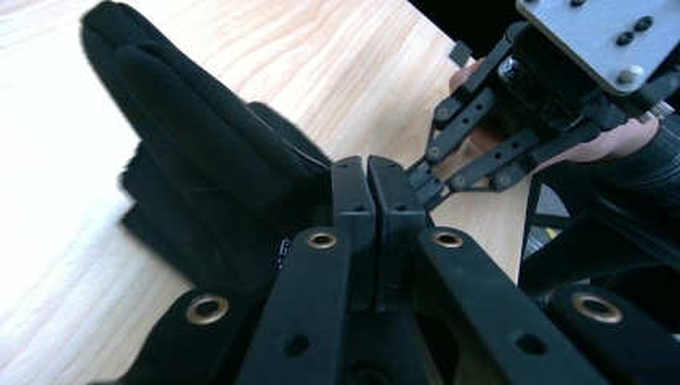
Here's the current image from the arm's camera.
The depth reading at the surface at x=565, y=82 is 0.157 m.
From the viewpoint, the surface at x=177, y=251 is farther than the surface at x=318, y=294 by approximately 0.091 m.
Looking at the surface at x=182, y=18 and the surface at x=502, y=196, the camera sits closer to the surface at x=182, y=18.
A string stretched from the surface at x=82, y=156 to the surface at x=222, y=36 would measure 0.120 m.
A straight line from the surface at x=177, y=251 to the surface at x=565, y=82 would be 0.189 m long.
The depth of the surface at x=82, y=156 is 0.155 m.
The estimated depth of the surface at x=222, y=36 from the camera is 0.229 m.
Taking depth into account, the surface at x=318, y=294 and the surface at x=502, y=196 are 0.273 m apart.
